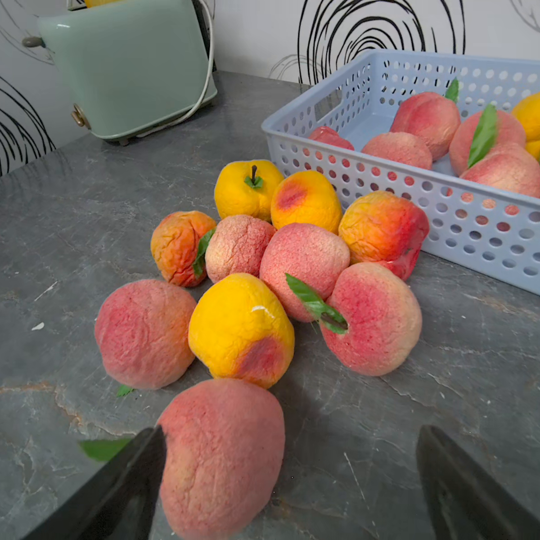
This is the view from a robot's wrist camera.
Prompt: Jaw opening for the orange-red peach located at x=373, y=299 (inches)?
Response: about 2.3 in

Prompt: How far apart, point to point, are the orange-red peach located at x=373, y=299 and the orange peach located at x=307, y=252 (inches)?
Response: about 2.1 in

